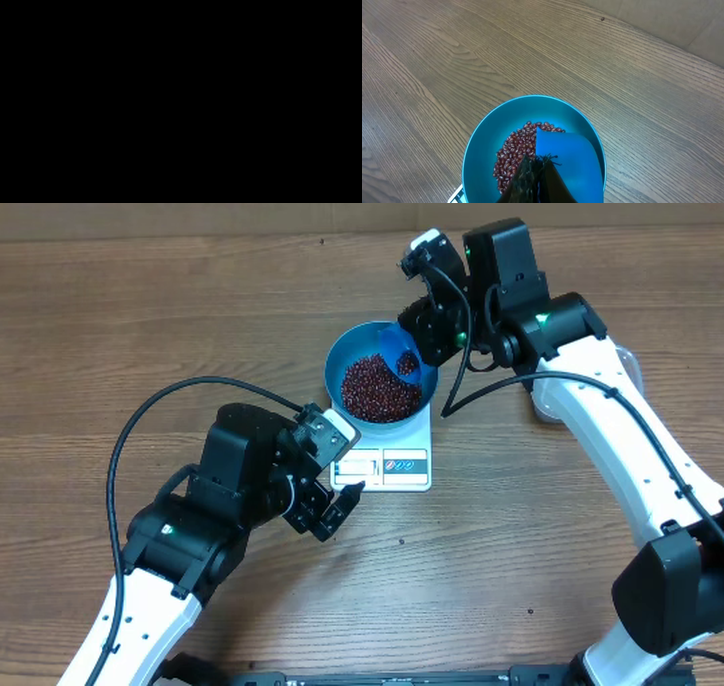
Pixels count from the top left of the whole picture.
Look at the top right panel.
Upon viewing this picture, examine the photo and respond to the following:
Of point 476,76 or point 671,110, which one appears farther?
point 476,76

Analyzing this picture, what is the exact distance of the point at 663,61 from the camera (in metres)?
0.339

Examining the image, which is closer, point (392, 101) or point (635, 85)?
point (635, 85)

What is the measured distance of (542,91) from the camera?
1.155 ft

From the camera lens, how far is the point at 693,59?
0.332 meters

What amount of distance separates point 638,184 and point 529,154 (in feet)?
0.560

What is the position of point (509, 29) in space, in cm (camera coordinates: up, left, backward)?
(16.5, 7.4, -42.2)

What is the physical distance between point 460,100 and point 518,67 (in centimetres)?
13.4

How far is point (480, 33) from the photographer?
0.431 m

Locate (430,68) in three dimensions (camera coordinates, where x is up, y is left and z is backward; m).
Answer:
(0.073, 0.251, -0.414)

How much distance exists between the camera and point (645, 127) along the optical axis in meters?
0.301

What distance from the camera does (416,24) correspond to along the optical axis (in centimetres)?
47.5

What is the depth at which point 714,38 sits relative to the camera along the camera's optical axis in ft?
0.961

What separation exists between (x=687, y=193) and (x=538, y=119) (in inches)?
9.40

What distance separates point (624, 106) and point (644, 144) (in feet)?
0.229

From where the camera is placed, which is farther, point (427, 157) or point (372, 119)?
point (372, 119)

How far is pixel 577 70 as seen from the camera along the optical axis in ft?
1.172

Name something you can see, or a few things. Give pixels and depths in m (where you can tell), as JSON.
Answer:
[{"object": "beans", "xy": [515, 155], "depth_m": 0.259}, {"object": "scoop", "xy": [568, 157]}, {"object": "bowl", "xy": [484, 138], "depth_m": 0.248}]
